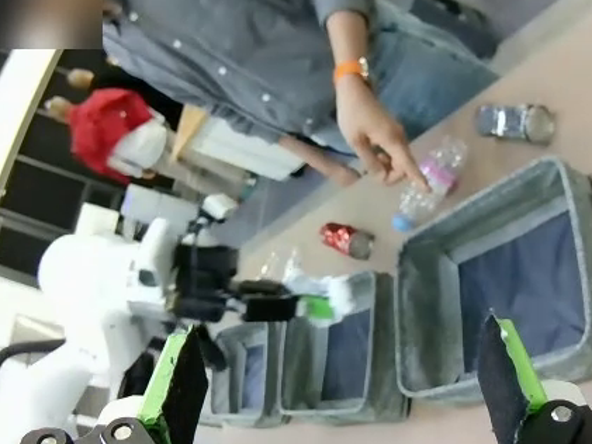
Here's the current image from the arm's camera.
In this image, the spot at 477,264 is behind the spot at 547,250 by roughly 4.0 in.
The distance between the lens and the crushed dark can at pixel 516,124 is 24.5 in.
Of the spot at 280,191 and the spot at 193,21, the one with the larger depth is the spot at 280,191.
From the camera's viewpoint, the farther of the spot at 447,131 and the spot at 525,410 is the spot at 447,131.
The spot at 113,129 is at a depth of 136.3 in.
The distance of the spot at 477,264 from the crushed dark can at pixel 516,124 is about 7.7 in.
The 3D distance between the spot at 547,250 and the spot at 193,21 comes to 27.1 in.
